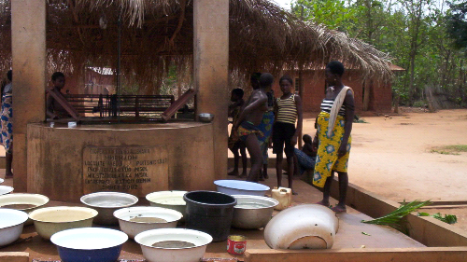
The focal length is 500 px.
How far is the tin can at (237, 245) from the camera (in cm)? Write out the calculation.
Edge pixels: (236, 235), (236, 255)
True size ≈ 15.9 cm
Size in pixels = 255 - 235 = 20 px
Distance from the camera = focal length * true size / size in pixels = 500 * 15.9 / 20 = 397.5 cm
